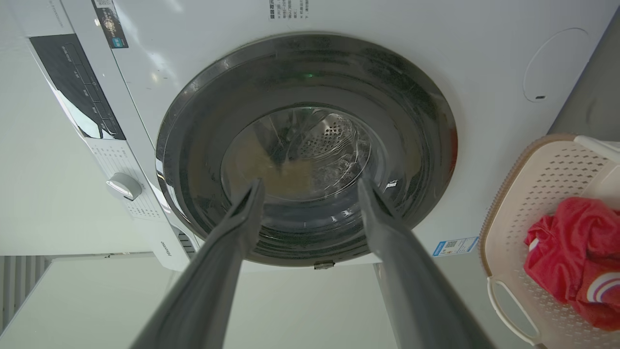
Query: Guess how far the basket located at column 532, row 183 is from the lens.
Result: 15.3 inches
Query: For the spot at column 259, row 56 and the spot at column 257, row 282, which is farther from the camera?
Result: The spot at column 257, row 282
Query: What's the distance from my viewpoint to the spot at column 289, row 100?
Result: 12.8 inches
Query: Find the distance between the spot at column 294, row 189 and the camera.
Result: 20.2 inches
